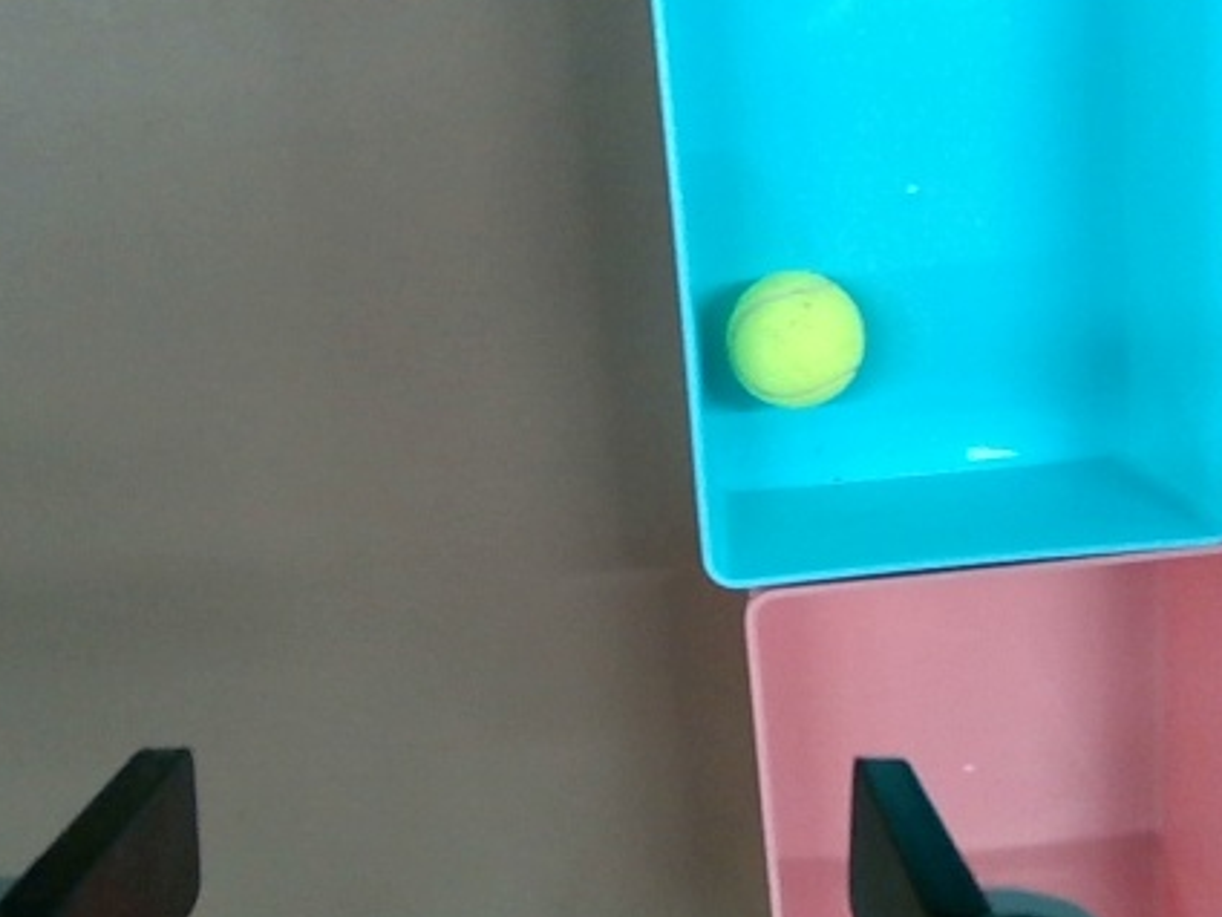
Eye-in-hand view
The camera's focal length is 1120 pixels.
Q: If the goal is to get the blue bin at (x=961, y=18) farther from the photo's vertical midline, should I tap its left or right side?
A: left
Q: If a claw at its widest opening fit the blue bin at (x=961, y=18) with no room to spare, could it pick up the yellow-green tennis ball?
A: yes
